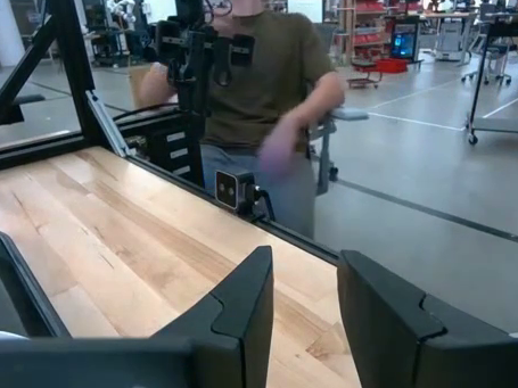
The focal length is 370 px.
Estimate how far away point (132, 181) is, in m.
0.546
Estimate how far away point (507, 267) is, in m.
1.442
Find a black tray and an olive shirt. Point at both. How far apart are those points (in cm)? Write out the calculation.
Black tray: at (14, 308), depth ~ 31.6 cm
Olive shirt: at (266, 90), depth ~ 82.4 cm
Offset in the image plane ~ 39.7 cm
Depth offset = 82.4 - 31.6 = 50.8 cm
Straight-line distance = sqrt(offset in the image plane**2 + depth offset**2) = sqrt(39.7**2 + 50.8**2) = 64.5 cm
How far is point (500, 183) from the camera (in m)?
2.059
